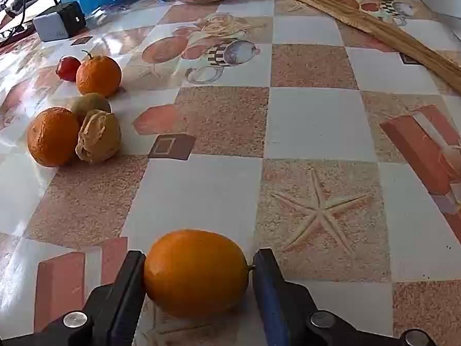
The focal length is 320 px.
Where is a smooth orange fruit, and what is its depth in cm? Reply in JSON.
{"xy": [196, 272], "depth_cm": 10.1}
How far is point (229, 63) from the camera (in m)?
0.23
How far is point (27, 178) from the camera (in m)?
0.19
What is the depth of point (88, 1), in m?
0.38
